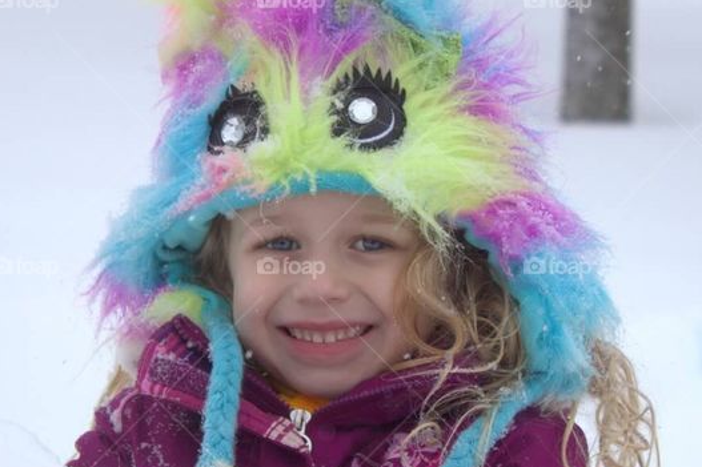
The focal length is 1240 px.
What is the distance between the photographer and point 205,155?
6.90 feet

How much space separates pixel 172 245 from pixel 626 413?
877 mm

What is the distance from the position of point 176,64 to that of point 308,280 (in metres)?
0.51

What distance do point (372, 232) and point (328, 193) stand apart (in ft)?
0.32

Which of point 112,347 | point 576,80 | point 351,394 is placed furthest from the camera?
point 576,80

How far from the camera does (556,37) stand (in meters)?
12.7

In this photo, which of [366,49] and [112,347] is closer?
[366,49]

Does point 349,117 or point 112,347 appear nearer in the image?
point 349,117

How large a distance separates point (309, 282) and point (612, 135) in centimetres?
756

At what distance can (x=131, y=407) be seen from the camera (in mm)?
2173

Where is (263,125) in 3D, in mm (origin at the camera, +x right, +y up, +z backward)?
(-145, 178, -2049)

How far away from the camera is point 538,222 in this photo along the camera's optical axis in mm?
2045

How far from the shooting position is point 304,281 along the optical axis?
201 centimetres

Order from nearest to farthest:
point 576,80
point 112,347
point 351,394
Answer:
point 351,394, point 112,347, point 576,80

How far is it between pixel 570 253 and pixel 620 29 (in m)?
8.51

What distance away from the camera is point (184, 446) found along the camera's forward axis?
83.2 inches

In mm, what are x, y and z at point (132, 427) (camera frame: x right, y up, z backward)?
(-386, -343, -2159)

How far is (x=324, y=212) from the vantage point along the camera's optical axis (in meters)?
2.03

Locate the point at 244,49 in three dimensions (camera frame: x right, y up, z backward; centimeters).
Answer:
(-18, 31, -208)

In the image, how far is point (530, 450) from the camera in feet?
6.47

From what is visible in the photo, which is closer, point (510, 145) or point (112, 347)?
point (510, 145)

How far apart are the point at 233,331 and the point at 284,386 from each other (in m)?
0.13

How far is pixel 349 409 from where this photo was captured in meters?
2.03
